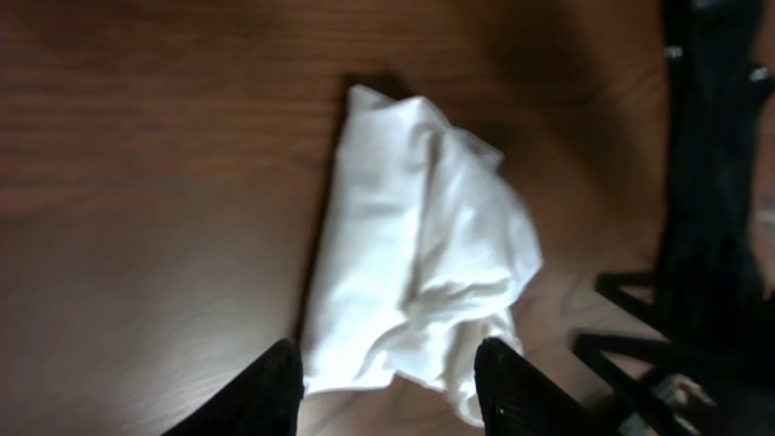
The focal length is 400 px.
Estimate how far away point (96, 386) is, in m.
0.229
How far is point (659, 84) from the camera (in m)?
0.513
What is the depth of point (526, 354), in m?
0.430
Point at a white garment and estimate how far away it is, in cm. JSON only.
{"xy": [429, 256], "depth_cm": 27.6}
